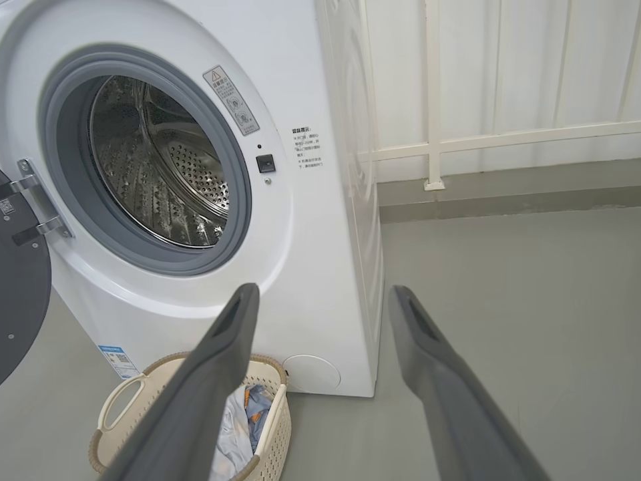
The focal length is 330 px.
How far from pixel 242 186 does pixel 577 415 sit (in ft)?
1.982

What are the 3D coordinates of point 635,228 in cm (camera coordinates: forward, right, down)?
(89.5, 86.7, -3.4)

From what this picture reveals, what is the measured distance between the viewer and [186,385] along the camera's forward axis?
0.067m

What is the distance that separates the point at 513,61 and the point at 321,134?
96.3 centimetres

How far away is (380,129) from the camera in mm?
1152

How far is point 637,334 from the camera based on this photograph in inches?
23.66

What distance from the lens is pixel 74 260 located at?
1.814 ft

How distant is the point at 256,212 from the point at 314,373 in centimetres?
30.2

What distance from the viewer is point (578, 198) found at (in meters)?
1.016

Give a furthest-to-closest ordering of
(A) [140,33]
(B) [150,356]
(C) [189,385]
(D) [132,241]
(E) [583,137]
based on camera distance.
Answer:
(E) [583,137], (B) [150,356], (D) [132,241], (A) [140,33], (C) [189,385]

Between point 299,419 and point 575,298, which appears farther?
point 575,298

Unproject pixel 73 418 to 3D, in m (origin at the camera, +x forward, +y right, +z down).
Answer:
(0.662, -0.520, 0.375)

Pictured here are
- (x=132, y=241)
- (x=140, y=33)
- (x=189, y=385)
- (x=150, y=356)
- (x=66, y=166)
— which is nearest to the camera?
(x=189, y=385)

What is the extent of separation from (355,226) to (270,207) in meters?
0.117

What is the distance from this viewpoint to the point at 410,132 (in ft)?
3.760

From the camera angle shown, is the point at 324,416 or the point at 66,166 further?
the point at 324,416

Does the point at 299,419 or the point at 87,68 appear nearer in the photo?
the point at 87,68

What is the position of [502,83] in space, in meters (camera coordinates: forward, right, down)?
(1.029, 0.569, -0.489)

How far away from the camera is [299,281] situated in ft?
1.533

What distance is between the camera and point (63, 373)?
78.9 cm

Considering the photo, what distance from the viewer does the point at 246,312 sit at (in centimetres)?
8.9

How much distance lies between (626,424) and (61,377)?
113.5 centimetres

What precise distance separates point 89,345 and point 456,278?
99.2 centimetres
